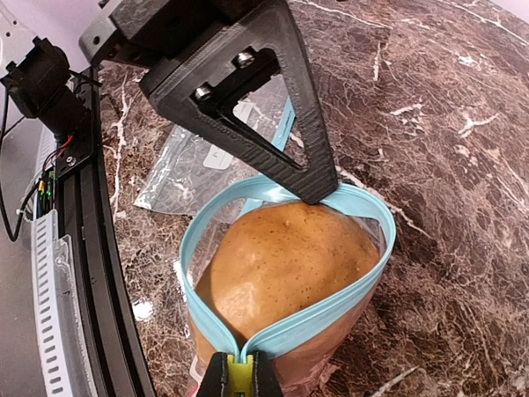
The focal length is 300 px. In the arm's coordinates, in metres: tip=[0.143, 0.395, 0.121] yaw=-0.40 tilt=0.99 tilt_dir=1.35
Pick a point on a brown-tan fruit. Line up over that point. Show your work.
Brown-tan fruit: pixel (291, 254)
Going straight down, the gripper lands at: (240, 365)
Gap right in the picture ≈ 0.021 m
Gap up in the picture ≈ 0.036 m
Picture right, in the arm's axes = (cos(yaw), sin(yaw)) = (cos(-0.40), sin(-0.40)) = (0.921, -0.389)
Picture up, in the arm's axes = (-sin(yaw), cos(yaw)) = (0.389, 0.921)
Move = gap right × picture right + gap up × picture up = 0.021 × (0.921, -0.389) + 0.036 × (0.389, 0.921) = (0.033, 0.025) m
Target = tip + move = (0.143, 0.395) + (0.033, 0.025) = (0.176, 0.420) m
Distance to move = √(0.033² + 0.025²) = 0.041 m
Already lined up (within 0.02 m)? 0.041 ≥ 0.02, so no
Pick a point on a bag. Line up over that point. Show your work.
Bag: pixel (301, 342)
Going straight down, the gripper lands at: (240, 365)
Gap right in the picture ≈ 0.021 m
Gap up in the picture ≈ 0.007 m
Picture right, in the arm's axes = (cos(yaw), sin(yaw)) = (cos(-0.40), sin(-0.40)) = (0.921, -0.389)
Picture up, in the arm's axes = (-sin(yaw), cos(yaw)) = (0.389, 0.921)
Move = gap right × picture right + gap up × picture up = 0.021 × (0.921, -0.389) + 0.007 × (0.389, 0.921) = (0.022, -0.002) m
Target = tip + move = (0.143, 0.395) + (0.022, -0.002) = (0.165, 0.393) m
Distance to move = √(0.022² + (-0.002)²) = 0.022 m
Already lined up (within 0.02 m)? 0.022 ≥ 0.02, so no
